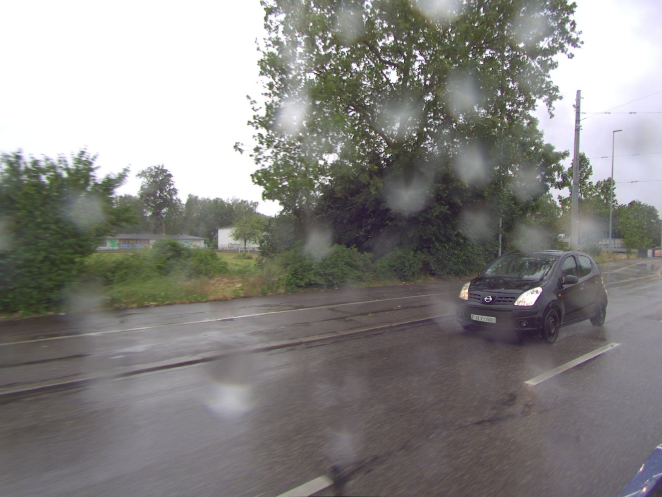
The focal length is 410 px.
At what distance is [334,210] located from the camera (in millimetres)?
20350

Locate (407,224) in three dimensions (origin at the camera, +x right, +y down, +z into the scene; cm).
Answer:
(300, -89, 1590)

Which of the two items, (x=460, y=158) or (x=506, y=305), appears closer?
(x=506, y=305)

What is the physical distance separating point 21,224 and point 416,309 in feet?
26.5

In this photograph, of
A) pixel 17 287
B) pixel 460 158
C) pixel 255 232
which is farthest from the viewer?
pixel 255 232

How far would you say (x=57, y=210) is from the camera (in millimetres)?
8450

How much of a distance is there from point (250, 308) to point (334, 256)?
414 centimetres

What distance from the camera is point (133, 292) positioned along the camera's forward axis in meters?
9.34

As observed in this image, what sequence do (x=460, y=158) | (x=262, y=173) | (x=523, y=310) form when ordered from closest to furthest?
(x=523, y=310)
(x=262, y=173)
(x=460, y=158)

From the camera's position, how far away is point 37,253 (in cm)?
799

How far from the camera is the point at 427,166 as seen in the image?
663 inches

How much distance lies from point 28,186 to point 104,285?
118 inches

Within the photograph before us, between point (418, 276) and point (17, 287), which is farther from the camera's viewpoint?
point (418, 276)

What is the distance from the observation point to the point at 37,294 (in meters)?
7.86

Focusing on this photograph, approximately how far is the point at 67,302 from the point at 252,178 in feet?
18.1

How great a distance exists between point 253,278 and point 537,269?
261 inches

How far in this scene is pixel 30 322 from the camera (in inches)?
303

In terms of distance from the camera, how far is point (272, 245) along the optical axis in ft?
60.5

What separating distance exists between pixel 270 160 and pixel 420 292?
19.1ft

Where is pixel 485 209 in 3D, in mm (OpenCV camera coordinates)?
(6463, -1553, 16960)

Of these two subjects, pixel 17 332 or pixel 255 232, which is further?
pixel 255 232

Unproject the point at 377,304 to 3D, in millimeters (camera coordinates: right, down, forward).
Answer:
(1122, 1294, 9904)

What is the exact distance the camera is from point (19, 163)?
8484 millimetres
